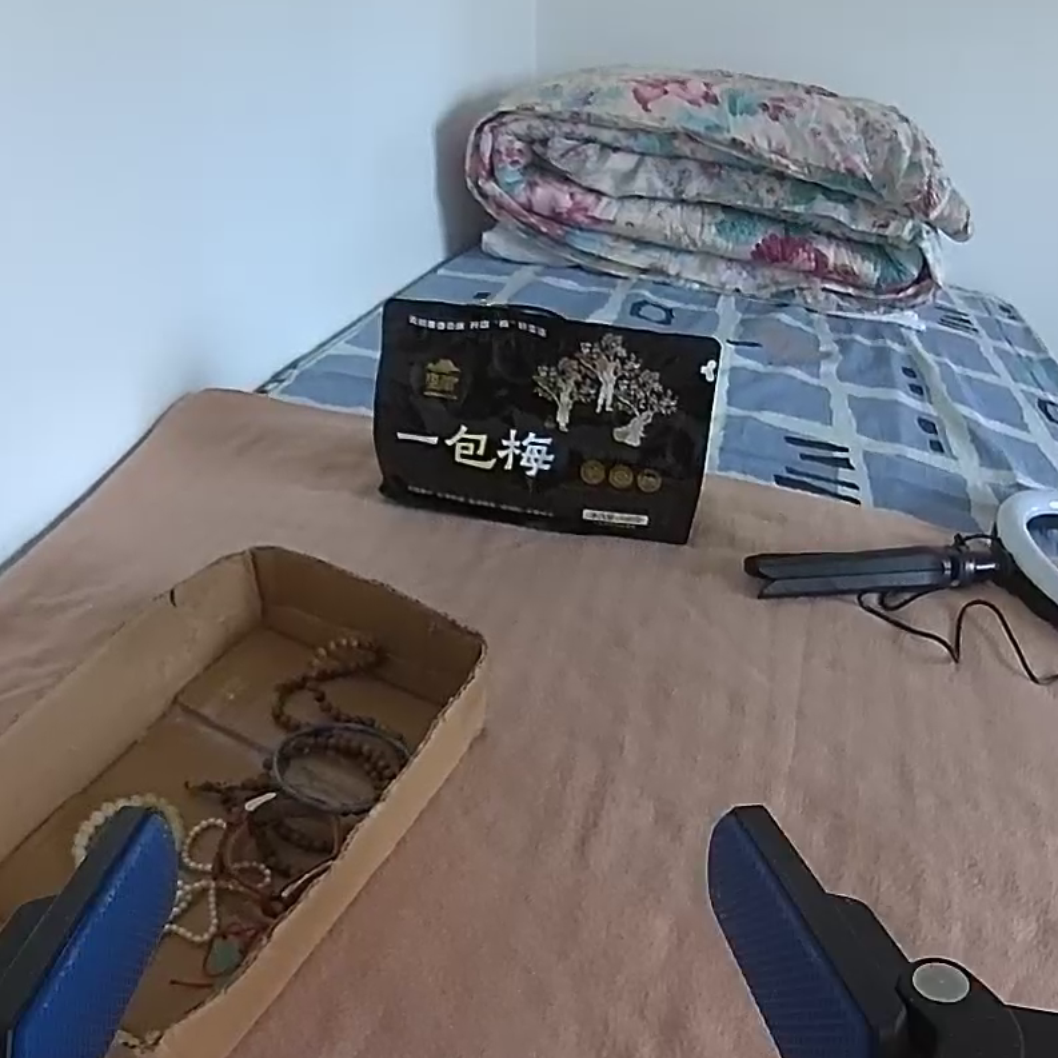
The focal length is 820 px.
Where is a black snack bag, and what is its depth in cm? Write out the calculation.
Pixel: (546, 438)
Opposite edges: (372, 390), (708, 444)
Apparent size = √((708 - 372)² + (444 - 390)²) = 340 px
Real size ≈ 23.8 cm
Distance from the camera = focal length · real size / apparent size = 820 · 23.8 / 340 = 57.4 cm
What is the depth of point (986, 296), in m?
1.256
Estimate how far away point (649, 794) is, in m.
0.405
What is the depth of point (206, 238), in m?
0.702
